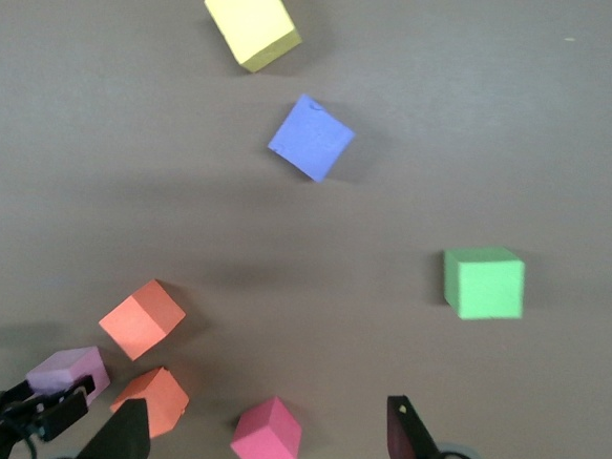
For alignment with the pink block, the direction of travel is left.
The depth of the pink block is 48.1 centimeters.
